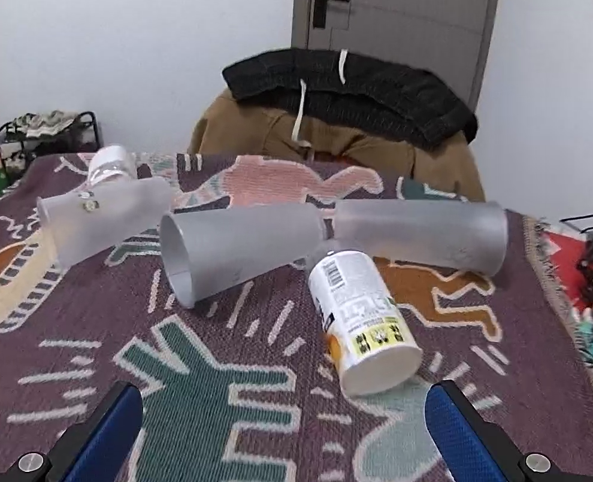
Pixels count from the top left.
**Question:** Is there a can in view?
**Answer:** yes

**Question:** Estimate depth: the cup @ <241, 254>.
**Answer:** 0.308m

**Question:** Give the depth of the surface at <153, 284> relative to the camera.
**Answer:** 0.339m

